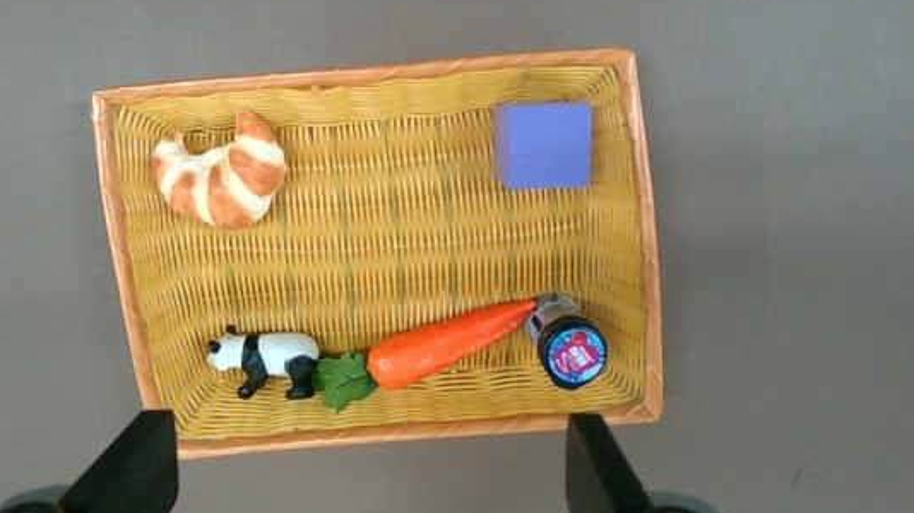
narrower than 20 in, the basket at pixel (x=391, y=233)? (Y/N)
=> Y
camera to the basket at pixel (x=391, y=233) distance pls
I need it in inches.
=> Depth: 21.5 in.
